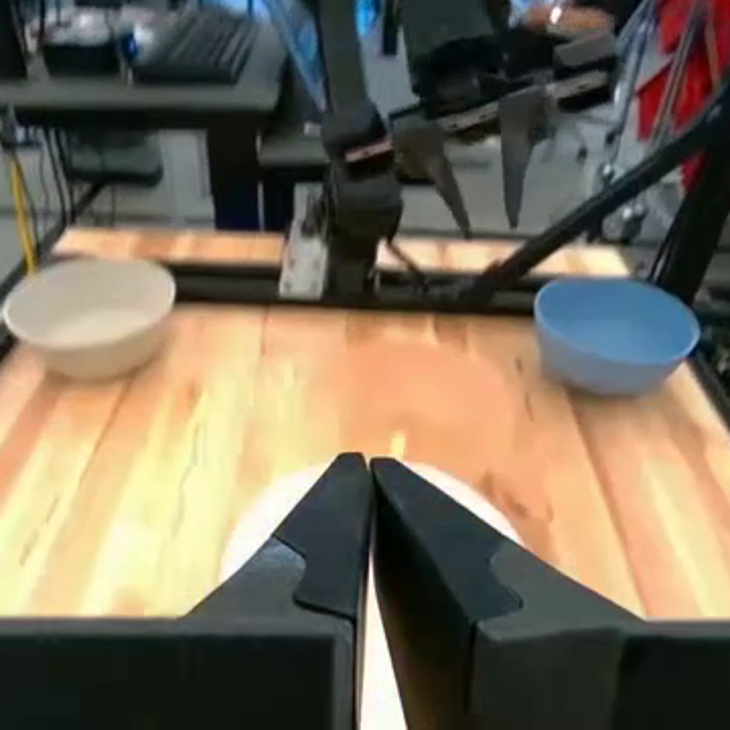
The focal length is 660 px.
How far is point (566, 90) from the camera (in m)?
0.41
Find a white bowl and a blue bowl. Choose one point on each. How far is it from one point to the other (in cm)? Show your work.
White bowl: pixel (88, 311), depth ≈ 72.5 cm
Blue bowl: pixel (615, 325), depth ≈ 68.6 cm
Offset in the image plane ≈ 56.5 cm
Depth offset = 72.5 - 68.6 = 3.9 cm
Total distance = sqrt(offset in the image plane^2 + depth offset^2) = sqrt(56.5^2 + 3.9^2) = 56.6 cm
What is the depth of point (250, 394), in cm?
65.4
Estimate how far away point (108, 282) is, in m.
0.72
